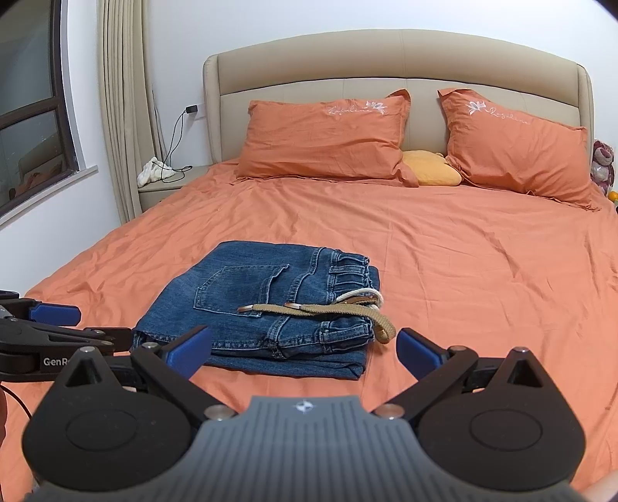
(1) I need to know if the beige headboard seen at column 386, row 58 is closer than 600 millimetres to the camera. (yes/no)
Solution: no
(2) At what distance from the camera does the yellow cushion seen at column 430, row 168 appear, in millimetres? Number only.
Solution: 893
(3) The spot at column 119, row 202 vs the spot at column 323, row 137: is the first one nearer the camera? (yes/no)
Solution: no
